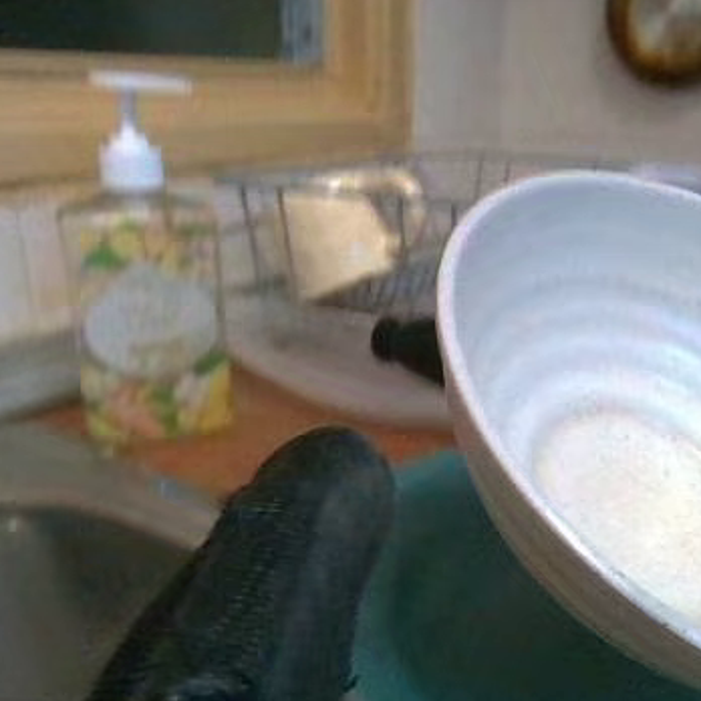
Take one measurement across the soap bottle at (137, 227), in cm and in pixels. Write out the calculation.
Actual span ≈ 18.1 cm
Edges: (117, 72), (166, 438)
Span in the image = √((166 − 117)² + (438 − 72)²) = 369 px
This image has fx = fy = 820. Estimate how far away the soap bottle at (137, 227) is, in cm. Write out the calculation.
Distance from the camera = focal length × actual span ÷ span in the image = 820 × 18.1 ÷ 369 = 40.2 cm
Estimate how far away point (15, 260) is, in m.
0.47
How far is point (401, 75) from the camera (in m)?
0.76
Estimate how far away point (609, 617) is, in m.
0.15
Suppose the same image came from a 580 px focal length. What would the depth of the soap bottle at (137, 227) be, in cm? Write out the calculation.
Distance from the camera = focal length × actual span ÷ span in the image = 580 × 18.1 ÷ 369 = 28.4 cm
